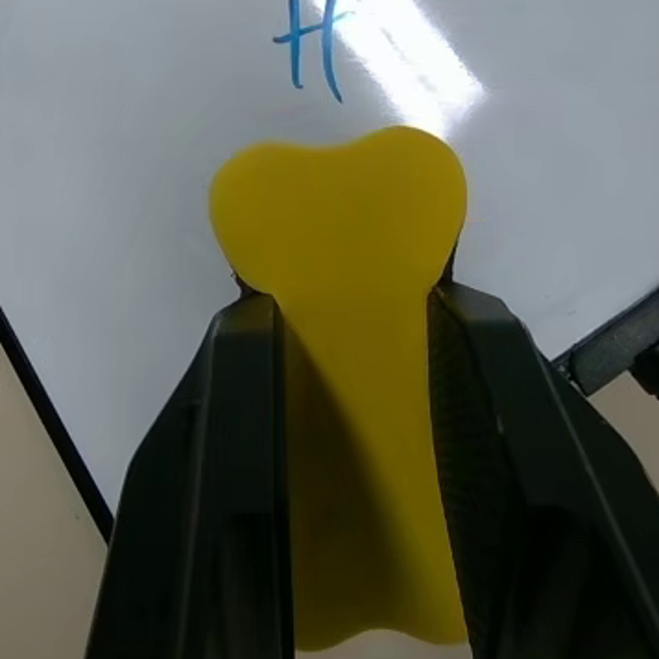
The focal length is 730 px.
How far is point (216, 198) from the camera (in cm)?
9.8
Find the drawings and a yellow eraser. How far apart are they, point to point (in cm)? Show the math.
Drawings: at (311, 43), depth ≈ 15.5 cm
Yellow eraser: at (346, 248), depth ≈ 9.6 cm
Difference in the image plane ≈ 4.4 cm
Depth difference = 15.5 - 9.6 = 5.9 cm
Distance = √(difference in the image plane² + depth difference²) = √(4.4² + 5.9²) = 7.4 cm
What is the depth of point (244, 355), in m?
0.078
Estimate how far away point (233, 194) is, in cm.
9.8
